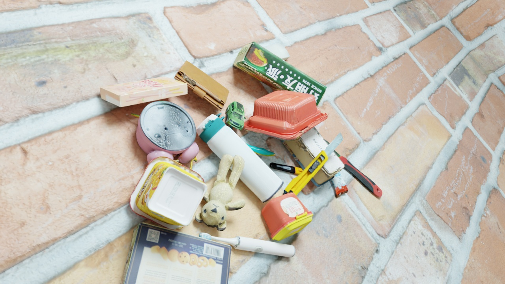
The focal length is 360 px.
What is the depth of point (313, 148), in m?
0.91
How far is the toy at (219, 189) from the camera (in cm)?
73.2
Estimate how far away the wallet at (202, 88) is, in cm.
86.1
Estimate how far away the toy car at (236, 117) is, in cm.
87.6
